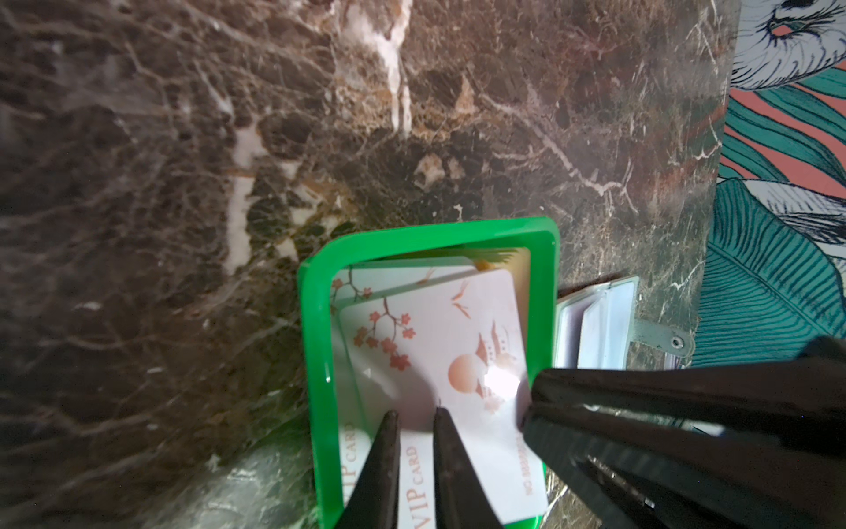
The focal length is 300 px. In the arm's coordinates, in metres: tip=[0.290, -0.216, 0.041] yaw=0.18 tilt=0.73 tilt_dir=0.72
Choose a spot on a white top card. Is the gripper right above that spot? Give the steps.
White top card: at (439, 329)
Where the gripper would land: (410, 425)
Offset right in the image ≈ 0.009 m
Offset up in the image ≈ 0.028 m
Image right, in the arm's axes = (cos(yaw), sin(yaw)) = (cos(0.18), sin(0.18)) = (0.984, 0.179)
Image up, in the arm's axes = (-sin(yaw), cos(yaw)) = (-0.179, 0.984)
Move = offset right × image right + offset up × image up = 0.009 × (0.984, 0.179) + 0.028 × (-0.179, 0.984) = (0.004, 0.029) m
Goal = tip + move = (0.290, -0.216) + (0.004, 0.029) = (0.294, -0.187) m
Length of the move = √(0.004² + 0.029²) = 0.029 m
Lined up (within 0.02 m)? 0.029 ≥ 0.02, so no
